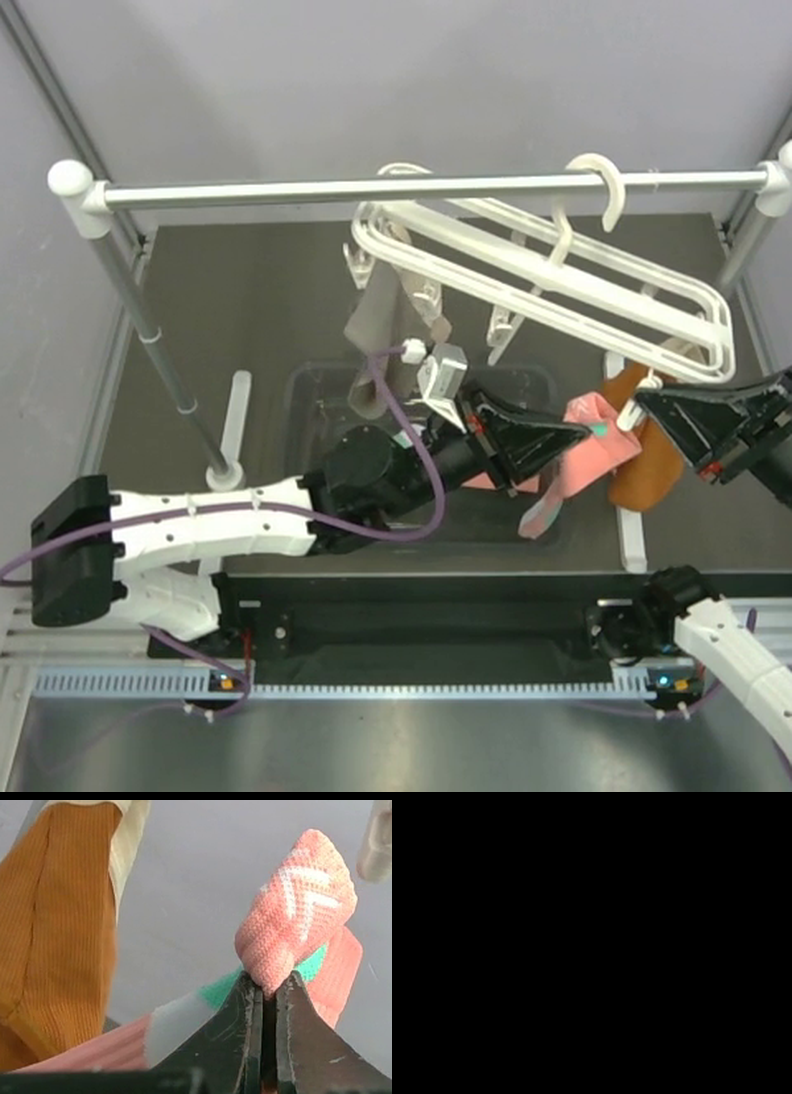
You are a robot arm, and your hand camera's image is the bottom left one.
Q: Compute the depth of the pink sock at column 296, row 907 in camera coordinates. [inches] Number only.
A: 5.1
Q: whether point column 276, row 1014 is farther from the viewer than point column 328, row 1044
Write 1 for yes and 0 for no.
A: 1
Q: How far does point column 264, row 1089 lie from the point of view of this shot (inches)? Number only.
A: 4.2
Q: Is the separation between point column 198, row 820 and the camera under 50 inches? Write 1 for yes and 0 for no.
A: 1
Q: I'm trying to tell which is farther from the camera, point column 223, row 1027 or point column 257, row 981.
A: point column 257, row 981
Q: Calculate the distance from point column 223, row 1027 to the pink sock at column 296, row 907. [inches] Number only.
A: 1.7
Q: Estimate the true distance between point column 276, row 1014 and point column 328, row 1044. [inches] Number only.
A: 0.9
Q: What's the distance from my viewpoint to point column 311, row 806 (inches)? Number only.
A: 22.9
